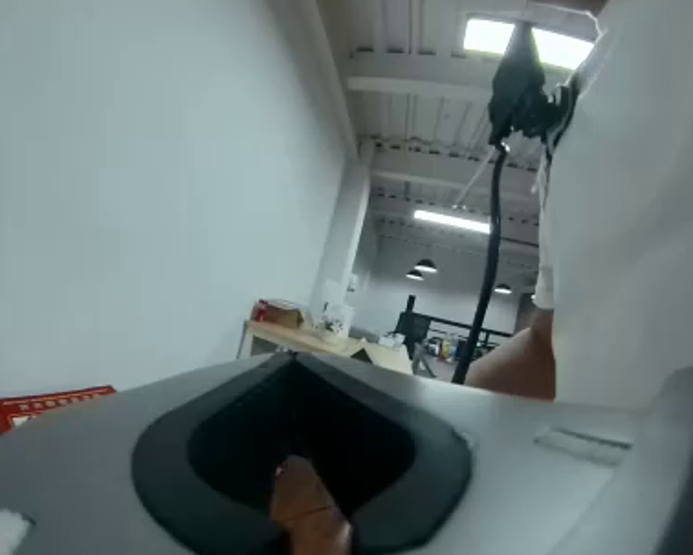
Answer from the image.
more distant of the spot at x=109, y=127 / the spot at x=527, y=6:
the spot at x=527, y=6
the spot at x=310, y=11 to the spot at x=109, y=127 dist:
107 cm
the spot at x=461, y=81 depth value:
133 cm
the spot at x=310, y=11 depth beyond the spot at x=264, y=28:
12 cm
the spot at x=307, y=215 behind the spot at x=193, y=30 (depth):
125 cm
